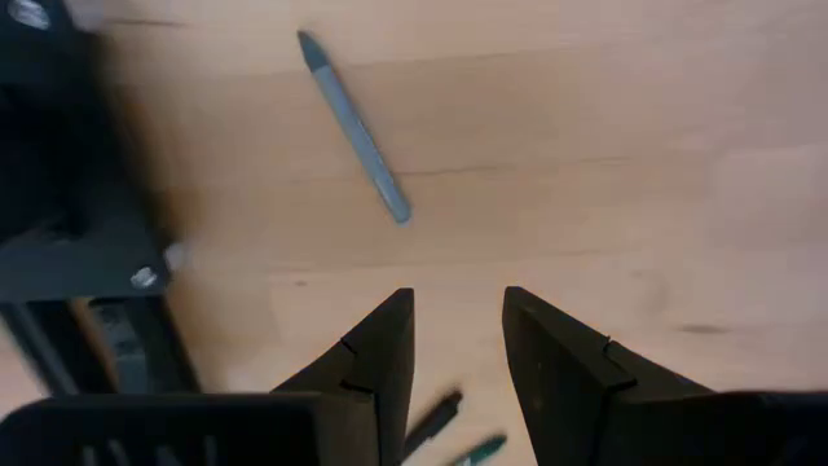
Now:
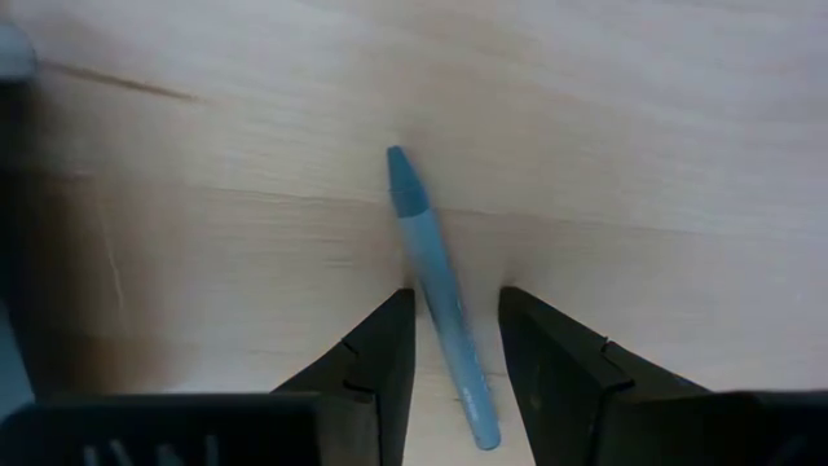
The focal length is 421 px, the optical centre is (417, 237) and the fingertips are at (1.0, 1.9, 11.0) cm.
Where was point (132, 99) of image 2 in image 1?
[156, 31]
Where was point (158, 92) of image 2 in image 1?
[169, 25]
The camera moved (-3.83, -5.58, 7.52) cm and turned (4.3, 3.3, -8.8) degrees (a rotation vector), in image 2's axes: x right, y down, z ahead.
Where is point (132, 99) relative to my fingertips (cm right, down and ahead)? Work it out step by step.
Match in image 1: (156, 31)
Lens distortion: too large to triangulate
Depth ≈ 9.3 cm
Right of the camera = (x - centre x) × depth / focal length = (132 - 417) × 9.3 / 421 = -6.3 cm
Down from the camera = (y - centre y) × depth / focal length = (99 - 237) × 9.3 / 421 = -3.0 cm
Offset = (right, down, depth) - fingertips = (-6.3, -3.0, 9.3) - (1.0, 1.9, 11.0) = (-7.3, -4.9, -1.7) cm
Is that point where the fingertips would close? no
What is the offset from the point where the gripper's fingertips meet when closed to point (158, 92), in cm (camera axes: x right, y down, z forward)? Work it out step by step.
Match in image 1: (169, 25)
Lens distortion: small
Without the rotation = (169, 25) rotated by (-4.3, -3.3, 8.8) degrees = (179, 20)
Disparity in y = 20 - 92 = -72 px
Pixels from centre = 20 - 237 = -217 px
Depth = (focal length × move down - pixels from centre × move ahead) / disparity = (421 × (-5.58) - (-217) × 7.52) / (-72) = (-2349.18 - (-1631.84)) / (-72) = -717.34 / (-72) = 10.0 cm
Right of the camera ≈ -6.3 cm
Down from the camera ≈ -3.5 cm
Offset = (right, down, depth) - fingertips = (-6.3, -3.5, 10.0) - (1.0, 1.9, 11.0) = (-7.3, -5.4, -1.0) cm
Is that point where the fingertips would close? no
